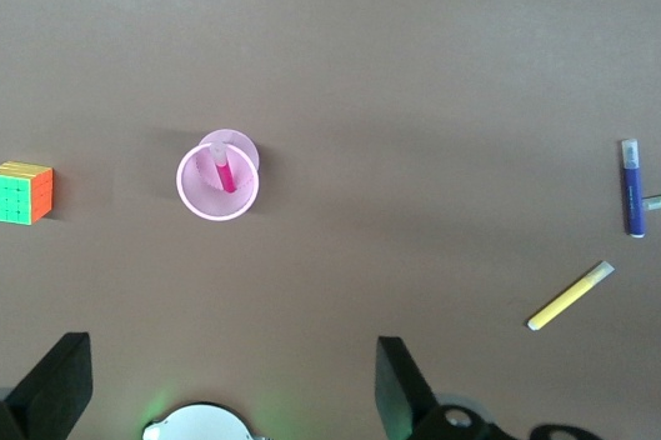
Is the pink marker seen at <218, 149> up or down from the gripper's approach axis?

up

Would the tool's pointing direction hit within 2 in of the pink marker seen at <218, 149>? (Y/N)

N

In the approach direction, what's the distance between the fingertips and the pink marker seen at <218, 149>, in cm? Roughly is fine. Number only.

36

